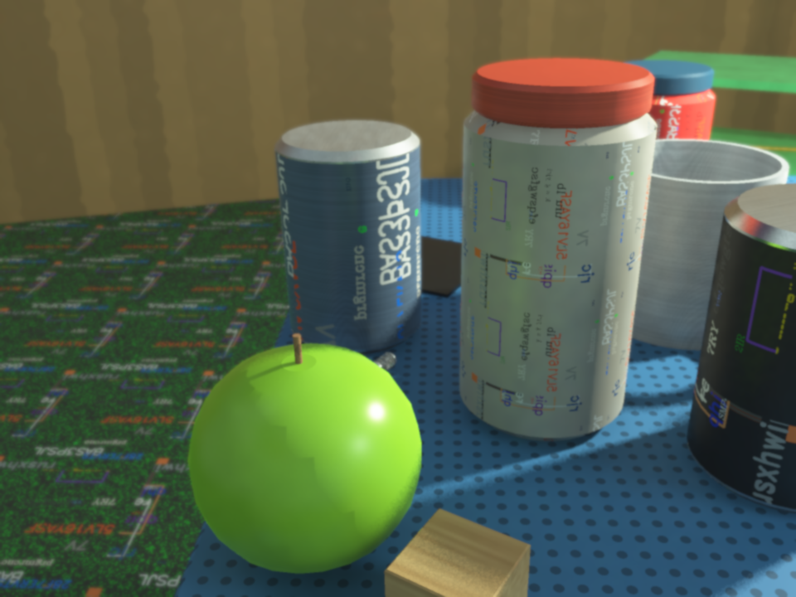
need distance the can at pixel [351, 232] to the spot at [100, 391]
185.6 cm.
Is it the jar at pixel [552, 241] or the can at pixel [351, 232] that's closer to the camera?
The jar.
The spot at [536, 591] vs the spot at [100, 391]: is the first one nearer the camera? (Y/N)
Y.
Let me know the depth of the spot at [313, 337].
41.1 cm.
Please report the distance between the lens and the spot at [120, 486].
169.5 cm.
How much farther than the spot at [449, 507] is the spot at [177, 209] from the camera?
309.3 cm.
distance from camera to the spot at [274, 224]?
319.5 cm.
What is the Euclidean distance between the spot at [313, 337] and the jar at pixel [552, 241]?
16.2 cm.
